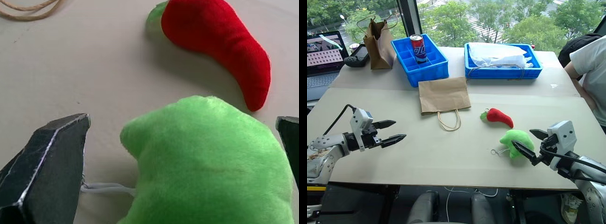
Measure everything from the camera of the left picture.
the green plush at (209, 173) camera depth ... 12 centimeters
point (68, 3) distance from viewpoint ... 27 centimeters
point (202, 169) camera range ... 12 centimeters
dist point (144, 145) to the green plush at (209, 173) ... 4 centimeters
point (155, 86) camera distance ... 21 centimeters
